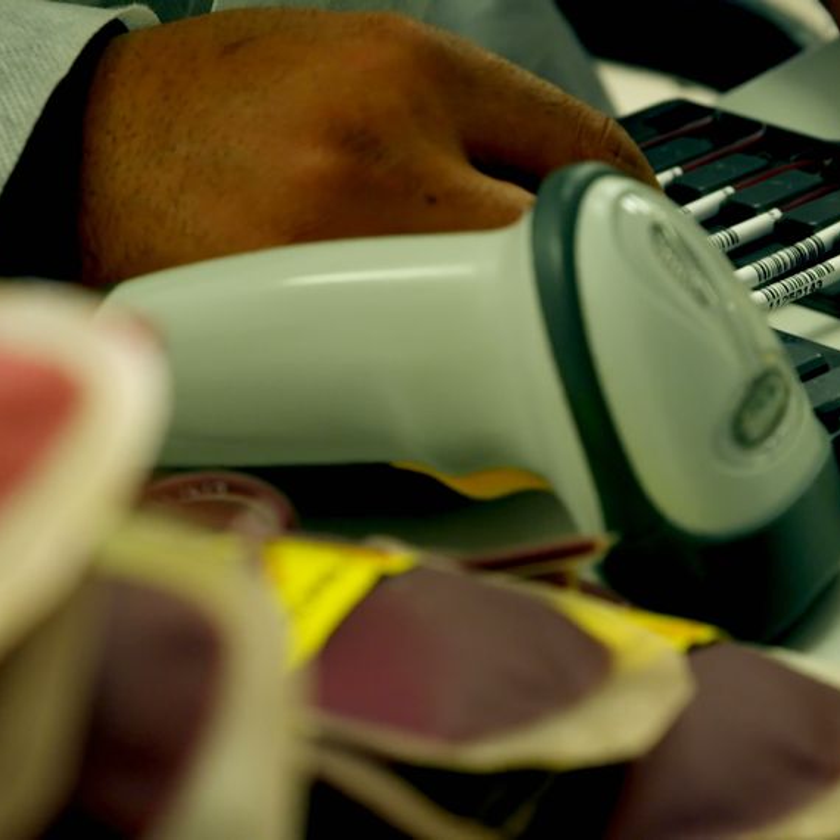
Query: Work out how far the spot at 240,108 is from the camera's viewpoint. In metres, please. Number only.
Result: 0.636
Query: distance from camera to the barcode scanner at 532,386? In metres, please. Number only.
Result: 0.538
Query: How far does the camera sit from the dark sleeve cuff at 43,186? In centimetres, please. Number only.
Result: 65.1
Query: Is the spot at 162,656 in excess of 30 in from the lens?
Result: No.
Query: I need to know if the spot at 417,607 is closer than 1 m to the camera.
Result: Yes.
